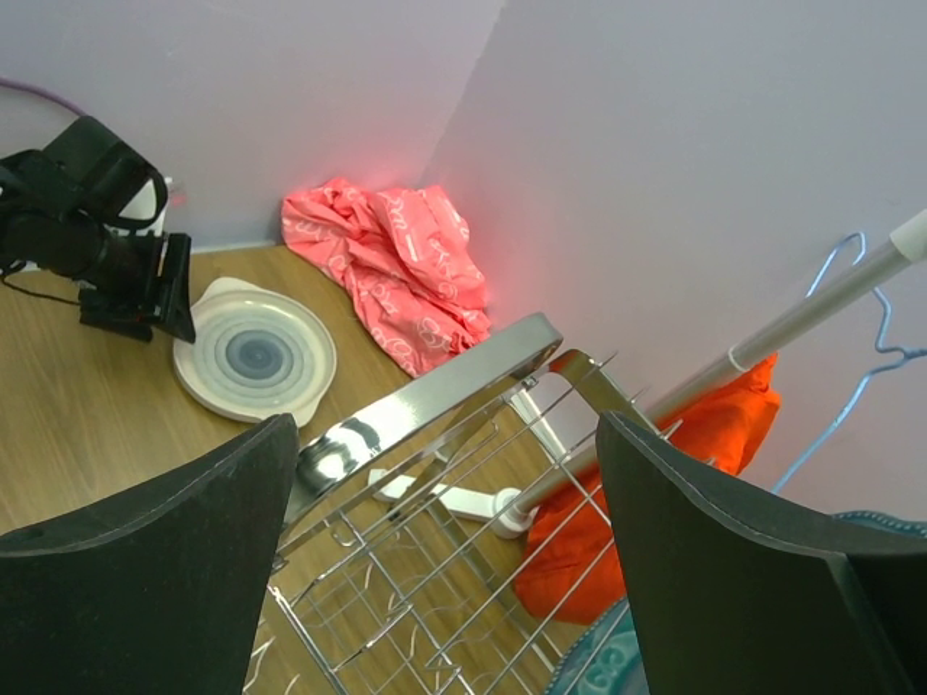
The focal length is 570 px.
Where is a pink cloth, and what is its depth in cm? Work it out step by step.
Position in the image: (391, 245)
Endpoints: (352, 298), (452, 206)
Span in pixels = √((452 - 352)² + (298 - 206)²) = 136 px
Actual span ≈ 19.2 cm
Depth = focal length × actual span / span in pixels = 570 × 19.2 / 136 = 80.5 cm
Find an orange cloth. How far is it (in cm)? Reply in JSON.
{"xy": [726, 426], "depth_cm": 46.6}
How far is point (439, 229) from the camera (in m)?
0.779
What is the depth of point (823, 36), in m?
0.498
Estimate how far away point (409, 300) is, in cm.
77.8
